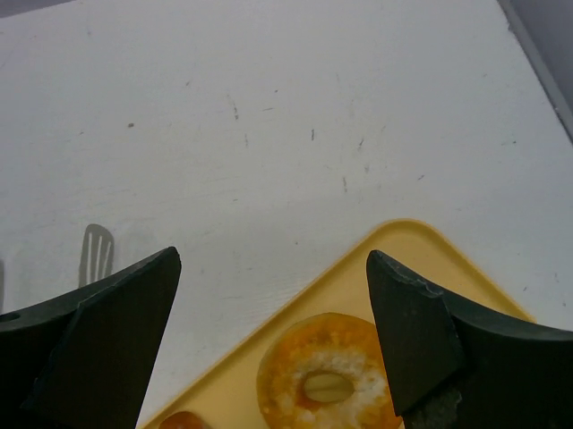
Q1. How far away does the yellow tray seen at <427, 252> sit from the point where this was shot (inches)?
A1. 10.5 in.

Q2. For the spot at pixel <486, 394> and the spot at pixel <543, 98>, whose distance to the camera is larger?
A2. The spot at pixel <543, 98>.

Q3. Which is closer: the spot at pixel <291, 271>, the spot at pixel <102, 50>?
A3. The spot at pixel <291, 271>.

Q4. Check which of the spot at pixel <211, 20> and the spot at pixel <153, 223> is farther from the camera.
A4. The spot at pixel <211, 20>.

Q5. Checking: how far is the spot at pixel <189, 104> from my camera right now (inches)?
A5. 14.1 in.

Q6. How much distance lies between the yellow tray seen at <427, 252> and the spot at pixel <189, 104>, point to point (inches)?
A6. 10.6 in.

